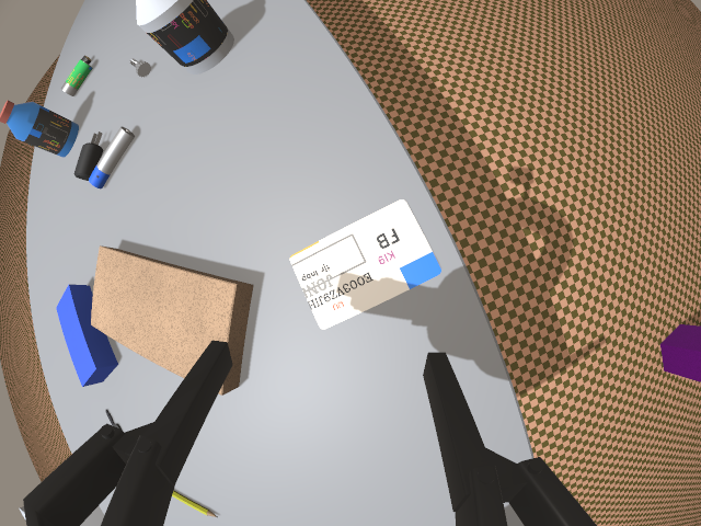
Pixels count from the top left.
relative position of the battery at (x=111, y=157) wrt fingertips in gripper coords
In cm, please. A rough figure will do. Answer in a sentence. The hand-frame displacement from the fingertips to the battery at (x=111, y=157) is 25 cm to the left, 9 cm up and 16 cm forward.
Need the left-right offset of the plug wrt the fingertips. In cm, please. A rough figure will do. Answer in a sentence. The side offset from the fingertips to the plug works out to 29 cm to the left.
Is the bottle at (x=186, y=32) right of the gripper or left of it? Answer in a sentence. To grasp the bottle at (x=186, y=32), the jaws have to slide left.
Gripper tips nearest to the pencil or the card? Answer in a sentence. Between the pencil and the card, the end effector is closest to the card.
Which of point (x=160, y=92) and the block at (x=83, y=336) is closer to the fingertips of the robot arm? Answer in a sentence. If you compare point (x=160, y=92) and the block at (x=83, y=336), the one nearest the gripper jaws is the block at (x=83, y=336).
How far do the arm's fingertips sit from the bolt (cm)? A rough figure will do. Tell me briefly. Straight-line range from the fingertips to the bolt: 39 cm.
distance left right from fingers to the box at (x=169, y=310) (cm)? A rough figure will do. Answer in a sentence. Lining my fingers up with the box at (x=169, y=310) takes a sideways move of 12 cm to the left.
